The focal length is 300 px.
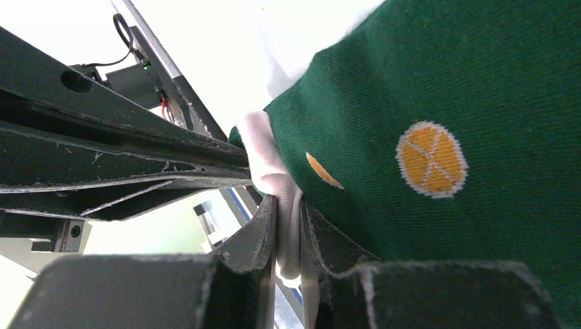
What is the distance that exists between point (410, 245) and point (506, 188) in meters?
0.031

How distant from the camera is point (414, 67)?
0.221 feet

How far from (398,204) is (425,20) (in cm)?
4.7

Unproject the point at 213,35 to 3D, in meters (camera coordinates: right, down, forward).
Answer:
(-0.050, -0.081, 0.185)

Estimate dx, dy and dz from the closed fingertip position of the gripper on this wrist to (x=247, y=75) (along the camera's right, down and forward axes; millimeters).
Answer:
(-24, -68, 19)

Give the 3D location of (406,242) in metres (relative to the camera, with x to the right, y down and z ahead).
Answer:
(0.033, 0.023, 0.086)

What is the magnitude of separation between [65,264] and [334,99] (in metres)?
0.073

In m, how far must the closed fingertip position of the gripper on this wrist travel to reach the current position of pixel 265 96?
0.056

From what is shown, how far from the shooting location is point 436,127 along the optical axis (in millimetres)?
68

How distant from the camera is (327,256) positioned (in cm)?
7.3

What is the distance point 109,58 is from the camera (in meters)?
0.663

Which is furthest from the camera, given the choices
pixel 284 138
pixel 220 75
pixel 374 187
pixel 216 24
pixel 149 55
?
pixel 149 55

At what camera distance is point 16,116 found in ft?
0.315

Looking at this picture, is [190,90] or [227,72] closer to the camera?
[227,72]

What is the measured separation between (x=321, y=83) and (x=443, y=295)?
0.071 meters

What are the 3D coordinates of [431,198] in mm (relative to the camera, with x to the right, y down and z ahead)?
(35, 9, 75)

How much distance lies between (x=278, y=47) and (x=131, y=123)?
6.7cm

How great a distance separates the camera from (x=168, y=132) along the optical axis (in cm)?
12.3

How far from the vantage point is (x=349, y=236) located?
0.364ft

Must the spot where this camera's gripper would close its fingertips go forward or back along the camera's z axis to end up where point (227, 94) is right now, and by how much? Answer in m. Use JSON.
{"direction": "forward", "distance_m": 0.065}

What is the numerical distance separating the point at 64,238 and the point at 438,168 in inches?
6.42

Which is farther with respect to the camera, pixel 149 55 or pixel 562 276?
pixel 149 55

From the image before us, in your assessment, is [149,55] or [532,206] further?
[149,55]

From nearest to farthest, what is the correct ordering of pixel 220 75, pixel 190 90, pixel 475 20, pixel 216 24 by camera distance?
pixel 475 20
pixel 216 24
pixel 220 75
pixel 190 90

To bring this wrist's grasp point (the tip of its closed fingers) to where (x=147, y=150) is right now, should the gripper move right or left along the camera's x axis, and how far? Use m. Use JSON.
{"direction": "left", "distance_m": 0.057}

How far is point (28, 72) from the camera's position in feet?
0.310

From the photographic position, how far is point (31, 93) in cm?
9.4
